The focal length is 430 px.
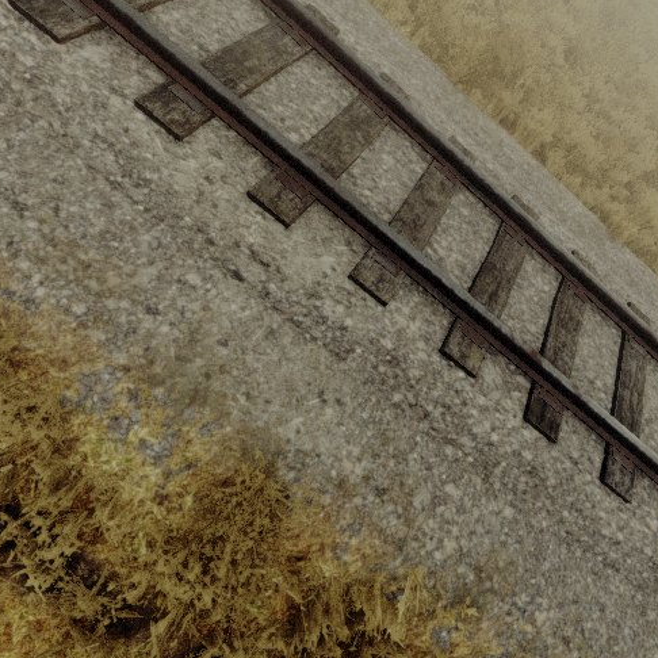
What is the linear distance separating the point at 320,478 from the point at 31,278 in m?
2.20

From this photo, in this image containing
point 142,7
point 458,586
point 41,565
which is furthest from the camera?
point 142,7

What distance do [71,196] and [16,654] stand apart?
108 inches

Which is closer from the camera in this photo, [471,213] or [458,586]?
[458,586]

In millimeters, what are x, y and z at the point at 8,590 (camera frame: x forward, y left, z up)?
(2587, 1796, -1490)

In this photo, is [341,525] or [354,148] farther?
[354,148]

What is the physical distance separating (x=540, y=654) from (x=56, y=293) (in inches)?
170

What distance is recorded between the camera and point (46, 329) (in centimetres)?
281

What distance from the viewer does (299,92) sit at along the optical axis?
4.15 m

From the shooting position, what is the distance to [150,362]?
288 cm

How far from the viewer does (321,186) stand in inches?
142

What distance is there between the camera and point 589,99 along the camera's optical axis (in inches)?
330

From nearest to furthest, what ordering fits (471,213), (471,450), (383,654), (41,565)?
(41,565), (383,654), (471,450), (471,213)

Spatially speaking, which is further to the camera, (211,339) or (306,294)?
(306,294)

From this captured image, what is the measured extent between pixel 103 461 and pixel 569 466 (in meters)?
3.70

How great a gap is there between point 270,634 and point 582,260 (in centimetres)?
491

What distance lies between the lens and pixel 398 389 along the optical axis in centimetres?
343

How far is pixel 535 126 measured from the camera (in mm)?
6157

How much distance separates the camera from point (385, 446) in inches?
127

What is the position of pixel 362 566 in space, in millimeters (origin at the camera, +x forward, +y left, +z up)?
(3006, -247, -1689)

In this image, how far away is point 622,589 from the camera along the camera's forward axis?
3.57m

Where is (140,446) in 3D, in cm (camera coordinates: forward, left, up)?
(288, 119, -76)

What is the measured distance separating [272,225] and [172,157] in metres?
0.84
